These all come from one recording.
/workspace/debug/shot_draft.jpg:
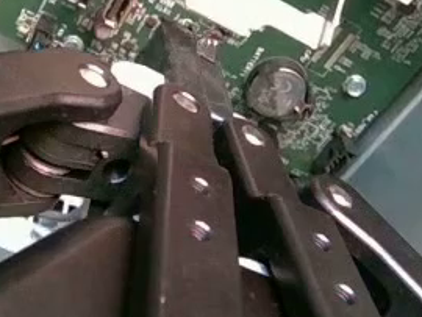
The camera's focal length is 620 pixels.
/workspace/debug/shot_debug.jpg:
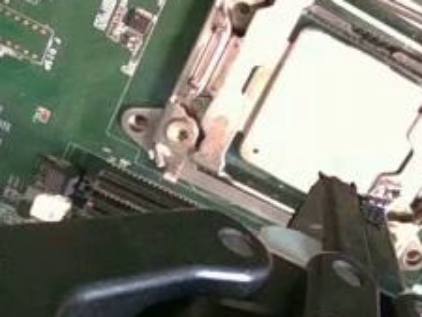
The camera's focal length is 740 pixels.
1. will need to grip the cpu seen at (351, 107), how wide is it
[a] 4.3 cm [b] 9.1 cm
a
